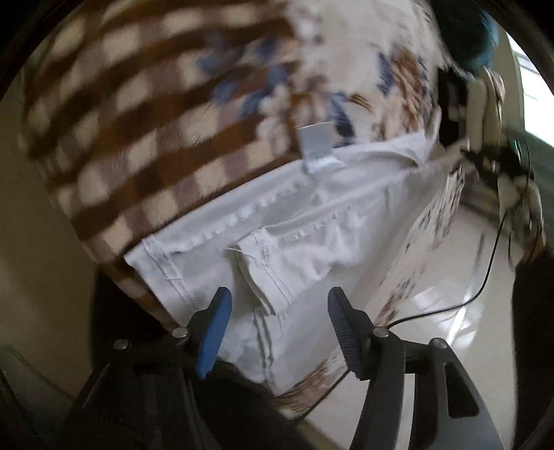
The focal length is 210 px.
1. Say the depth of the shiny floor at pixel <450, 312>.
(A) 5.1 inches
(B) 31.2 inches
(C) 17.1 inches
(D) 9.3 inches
(B)
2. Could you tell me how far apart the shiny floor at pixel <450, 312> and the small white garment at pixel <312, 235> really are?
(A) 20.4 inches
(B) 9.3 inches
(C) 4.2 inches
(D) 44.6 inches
(D)
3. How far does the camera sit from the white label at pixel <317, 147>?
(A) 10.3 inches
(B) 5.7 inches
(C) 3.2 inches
(B)
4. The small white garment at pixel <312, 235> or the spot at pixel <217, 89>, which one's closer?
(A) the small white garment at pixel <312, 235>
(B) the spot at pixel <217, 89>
(B)
